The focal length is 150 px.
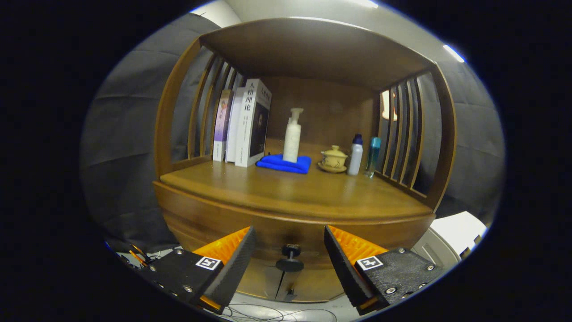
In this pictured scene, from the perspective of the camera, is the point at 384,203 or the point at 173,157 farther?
the point at 173,157

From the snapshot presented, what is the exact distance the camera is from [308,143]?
20.02 inches

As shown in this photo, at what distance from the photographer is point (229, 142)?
364 millimetres

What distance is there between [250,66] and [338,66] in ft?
0.94

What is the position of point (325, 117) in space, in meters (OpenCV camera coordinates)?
(0.128, -0.200, 0.484)

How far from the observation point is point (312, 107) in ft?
1.57

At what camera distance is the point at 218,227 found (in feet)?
0.59

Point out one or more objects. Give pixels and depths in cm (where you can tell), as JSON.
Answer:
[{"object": "countertop", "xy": [290, 190], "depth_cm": 25.2}, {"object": "white pump bottle", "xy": [293, 136], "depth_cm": 40.3}, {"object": "teal bottle", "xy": [373, 154], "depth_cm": 41.1}, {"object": "dark round knob", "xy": [290, 259]}, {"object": "folded blue cloth", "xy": [285, 163], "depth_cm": 37.6}, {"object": "small lidded cup", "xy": [333, 158], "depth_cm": 39.1}]

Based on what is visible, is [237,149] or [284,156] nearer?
[237,149]

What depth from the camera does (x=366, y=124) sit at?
0.48 metres

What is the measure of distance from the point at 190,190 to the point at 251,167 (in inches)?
7.62

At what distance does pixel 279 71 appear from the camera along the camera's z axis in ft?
1.33

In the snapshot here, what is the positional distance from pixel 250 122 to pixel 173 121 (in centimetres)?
68.0

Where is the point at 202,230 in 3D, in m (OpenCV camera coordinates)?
(-0.141, 0.117, 0.185)

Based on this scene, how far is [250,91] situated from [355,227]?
0.39m

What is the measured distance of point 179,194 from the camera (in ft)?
0.58

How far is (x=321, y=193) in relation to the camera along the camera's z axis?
24.9 centimetres

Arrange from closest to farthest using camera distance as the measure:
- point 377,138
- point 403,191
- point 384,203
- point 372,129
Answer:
1. point 384,203
2. point 403,191
3. point 377,138
4. point 372,129
